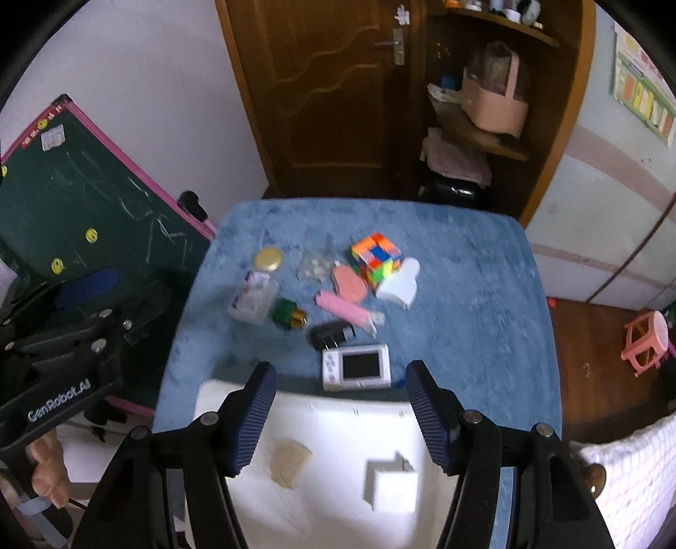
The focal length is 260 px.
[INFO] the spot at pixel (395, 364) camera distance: 34.8 cm
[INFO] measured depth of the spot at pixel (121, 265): 40.6 cm
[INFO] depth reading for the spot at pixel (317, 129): 114.9 cm
